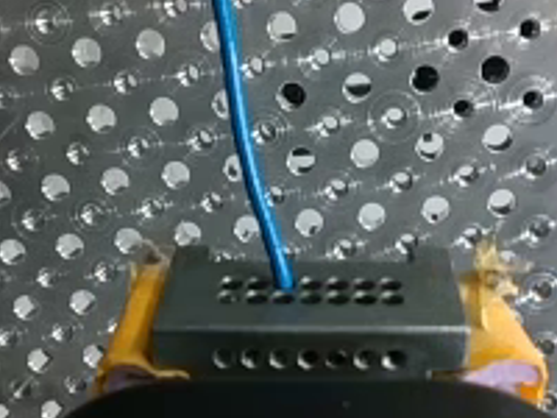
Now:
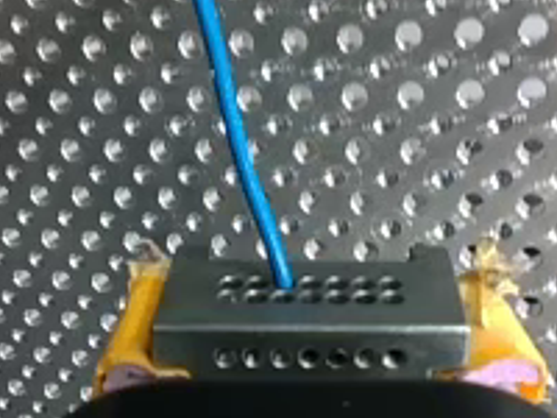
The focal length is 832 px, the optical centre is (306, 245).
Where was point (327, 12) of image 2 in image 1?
out of view
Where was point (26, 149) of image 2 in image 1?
out of view
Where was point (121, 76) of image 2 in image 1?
out of view
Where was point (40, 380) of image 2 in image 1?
out of view
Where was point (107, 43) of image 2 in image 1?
out of view
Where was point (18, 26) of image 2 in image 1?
out of view
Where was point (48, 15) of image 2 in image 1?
out of view
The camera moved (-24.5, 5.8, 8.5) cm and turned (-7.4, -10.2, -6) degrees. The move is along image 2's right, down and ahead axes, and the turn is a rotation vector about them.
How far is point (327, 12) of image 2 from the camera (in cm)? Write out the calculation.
Match in image 1: out of view, so can't triangulate
Estimated depth ~ 28.3 cm
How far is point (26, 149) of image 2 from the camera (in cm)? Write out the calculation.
Match in image 1: out of view, so can't triangulate
Estimated depth ~ 34.7 cm
